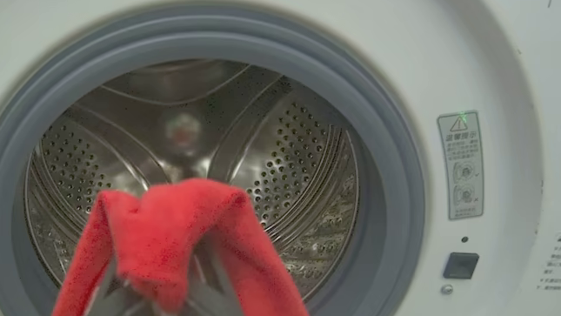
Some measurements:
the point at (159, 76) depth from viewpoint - 63 cm
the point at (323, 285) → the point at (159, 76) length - 38 cm
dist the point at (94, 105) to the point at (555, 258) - 57 cm
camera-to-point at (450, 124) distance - 33 cm
